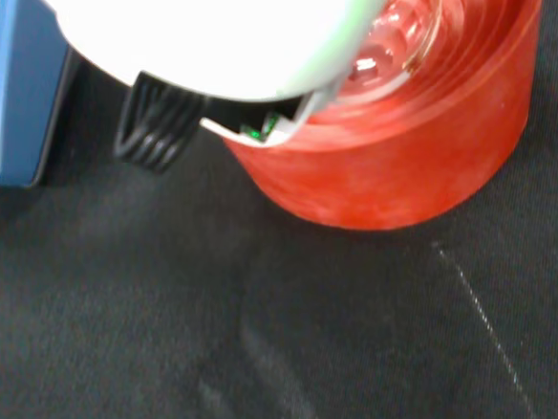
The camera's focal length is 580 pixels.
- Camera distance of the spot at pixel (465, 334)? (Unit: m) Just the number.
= 0.148
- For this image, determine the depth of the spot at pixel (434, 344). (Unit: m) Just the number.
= 0.150
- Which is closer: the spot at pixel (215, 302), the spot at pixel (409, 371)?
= spot at pixel (409, 371)
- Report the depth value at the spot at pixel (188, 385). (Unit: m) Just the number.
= 0.165
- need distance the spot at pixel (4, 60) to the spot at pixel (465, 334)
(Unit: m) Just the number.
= 0.159
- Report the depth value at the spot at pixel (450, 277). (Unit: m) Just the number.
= 0.155
